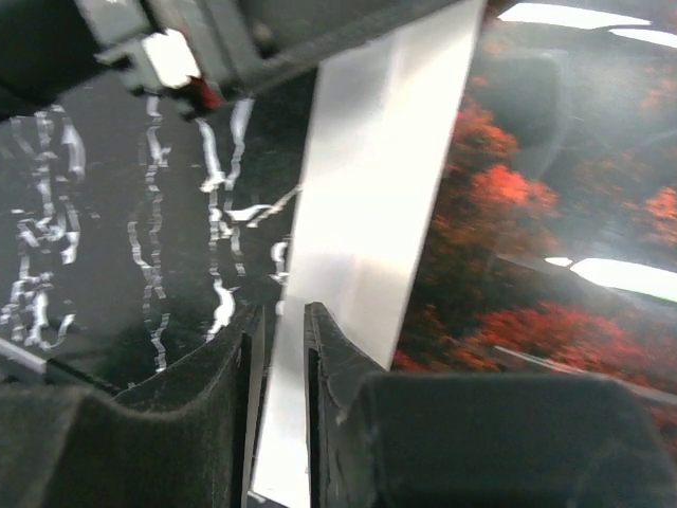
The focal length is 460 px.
The camera sees point [651, 161] at a depth of 15cm.
Of point [617, 249] and point [220, 137], the camera is farther from point [220, 137].
The distance between the lens and point [185, 112] is 11cm.
Looking through the camera, point [282, 294] is about 21cm away.
In camera coordinates, point [266, 284] has a depth of 21cm.
Point [281, 39] sits 10cm from the camera.
The distance from point [281, 39] to point [220, 137] is 11cm.
